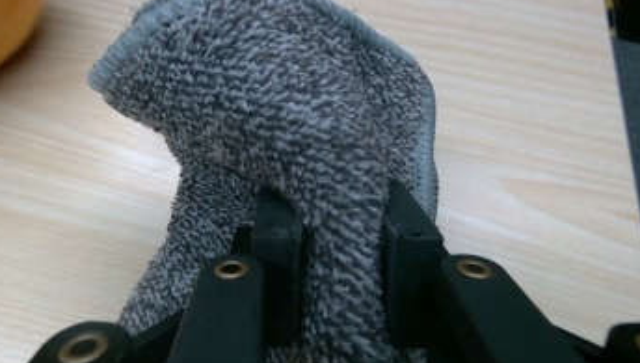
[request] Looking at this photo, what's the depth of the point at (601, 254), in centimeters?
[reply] 17 cm
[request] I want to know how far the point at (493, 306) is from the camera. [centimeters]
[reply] 6 cm
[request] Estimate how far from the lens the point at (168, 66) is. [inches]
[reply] 3 in
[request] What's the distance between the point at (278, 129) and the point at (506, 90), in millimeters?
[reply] 167 mm
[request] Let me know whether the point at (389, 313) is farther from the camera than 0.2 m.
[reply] No
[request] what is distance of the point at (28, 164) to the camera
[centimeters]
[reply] 17 cm
